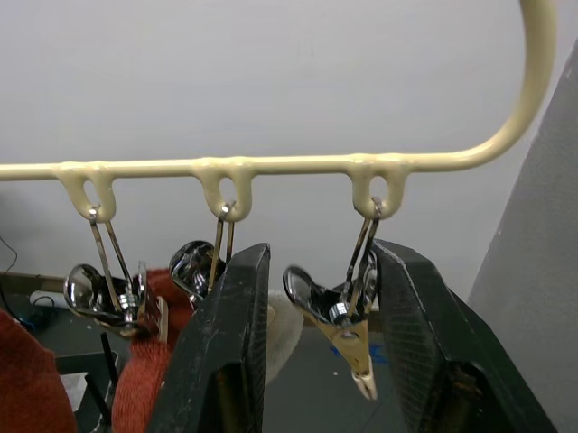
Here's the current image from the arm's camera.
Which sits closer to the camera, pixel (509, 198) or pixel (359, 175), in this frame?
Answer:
Pixel (359, 175)
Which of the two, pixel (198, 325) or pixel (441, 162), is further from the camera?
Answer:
Pixel (441, 162)
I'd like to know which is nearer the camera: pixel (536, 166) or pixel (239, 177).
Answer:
Pixel (239, 177)
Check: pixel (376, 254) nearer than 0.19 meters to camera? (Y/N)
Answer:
Y
